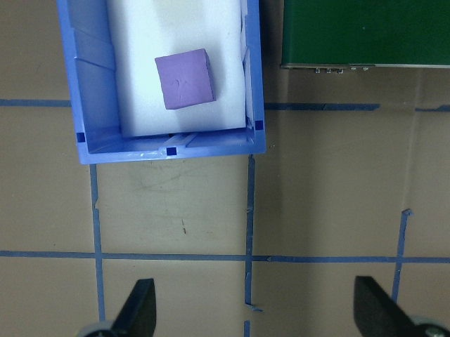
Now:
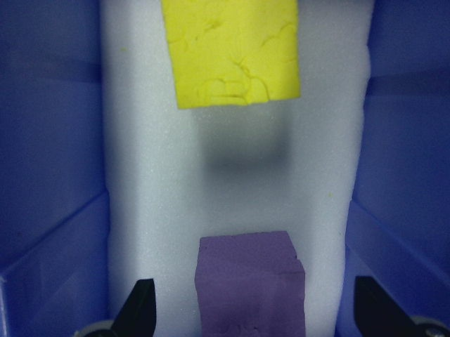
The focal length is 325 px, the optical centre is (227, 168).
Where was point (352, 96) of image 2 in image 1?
out of view
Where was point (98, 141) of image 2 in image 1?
[106, 14]
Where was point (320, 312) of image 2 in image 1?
[234, 104]
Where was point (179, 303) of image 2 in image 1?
[157, 106]
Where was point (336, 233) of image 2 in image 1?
[235, 54]
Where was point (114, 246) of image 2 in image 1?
[119, 75]
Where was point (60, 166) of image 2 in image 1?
[90, 11]
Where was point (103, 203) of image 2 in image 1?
[111, 47]
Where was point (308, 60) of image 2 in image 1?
out of view
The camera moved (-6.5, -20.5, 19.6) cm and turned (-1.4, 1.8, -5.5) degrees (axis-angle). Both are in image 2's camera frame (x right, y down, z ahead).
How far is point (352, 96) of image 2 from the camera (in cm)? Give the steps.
Match in image 1: out of view, so can't triangulate
Estimated depth ≈ 21.0 cm
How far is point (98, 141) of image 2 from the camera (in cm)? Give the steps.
Match in image 1: (106, 14)
Lens distortion: small
Without the rotation = (106, 14) rotated by (1.4, -1.8, 5.5) degrees = (109, -9)
Parallax in y = -9 − 141 = -150 px
Pixels from centre = -9 − 168 = -177 px
Depth = (focal length × move down − pixels from centre × move ahead) / parallax = (325 × (-20.5) − (-177) × 19.6) / (-150) = (-6662.5 − (-3469.2)) / (-150) = -3193.3 / (-150) = 21.3 cm
